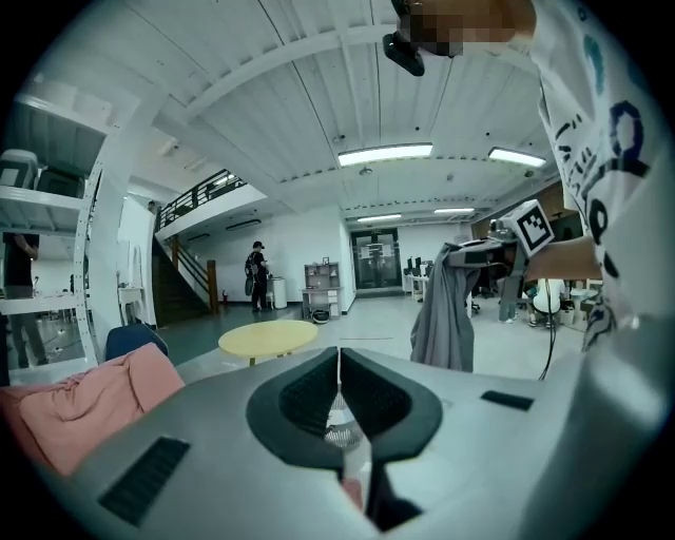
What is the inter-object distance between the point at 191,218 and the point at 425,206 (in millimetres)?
6715

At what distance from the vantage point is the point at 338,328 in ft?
9.479

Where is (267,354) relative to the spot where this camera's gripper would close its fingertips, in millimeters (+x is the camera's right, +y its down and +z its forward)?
(-317, 339, 518)

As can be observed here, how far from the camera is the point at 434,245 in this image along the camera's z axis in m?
4.566

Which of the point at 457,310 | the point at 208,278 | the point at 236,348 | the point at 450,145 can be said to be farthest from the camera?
the point at 208,278

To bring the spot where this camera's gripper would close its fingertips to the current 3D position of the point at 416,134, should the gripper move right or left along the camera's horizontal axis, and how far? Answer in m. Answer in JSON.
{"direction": "right", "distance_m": 1.120}

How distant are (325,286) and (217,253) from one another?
3900 millimetres

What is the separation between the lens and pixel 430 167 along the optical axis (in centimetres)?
240.6

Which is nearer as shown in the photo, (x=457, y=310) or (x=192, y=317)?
(x=457, y=310)

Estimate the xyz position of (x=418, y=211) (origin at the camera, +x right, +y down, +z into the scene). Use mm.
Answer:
(2507, -1730, 4386)

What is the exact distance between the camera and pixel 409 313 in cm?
326.7

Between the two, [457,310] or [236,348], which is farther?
[236,348]

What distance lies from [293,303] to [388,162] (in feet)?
12.777

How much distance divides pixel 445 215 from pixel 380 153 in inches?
156.98

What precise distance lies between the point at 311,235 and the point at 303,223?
17.01 inches

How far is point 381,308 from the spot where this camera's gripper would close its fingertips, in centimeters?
417.9

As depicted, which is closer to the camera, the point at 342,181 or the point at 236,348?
the point at 236,348

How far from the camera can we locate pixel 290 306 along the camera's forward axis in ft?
12.910

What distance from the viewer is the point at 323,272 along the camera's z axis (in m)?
3.915

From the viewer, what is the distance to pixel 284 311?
334.9 cm

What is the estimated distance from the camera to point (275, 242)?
13.778 ft

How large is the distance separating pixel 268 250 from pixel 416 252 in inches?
175.04

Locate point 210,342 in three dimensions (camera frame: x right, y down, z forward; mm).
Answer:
(-1694, 1005, 1686)

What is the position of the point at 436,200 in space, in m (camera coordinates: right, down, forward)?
(2.907, -1.954, 3.968)

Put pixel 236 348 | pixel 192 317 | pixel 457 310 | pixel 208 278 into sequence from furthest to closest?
1. pixel 208 278
2. pixel 192 317
3. pixel 236 348
4. pixel 457 310

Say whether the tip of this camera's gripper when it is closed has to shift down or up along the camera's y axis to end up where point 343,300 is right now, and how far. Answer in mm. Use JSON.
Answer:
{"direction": "down", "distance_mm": 735}

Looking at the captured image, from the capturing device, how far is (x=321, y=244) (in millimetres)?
3946
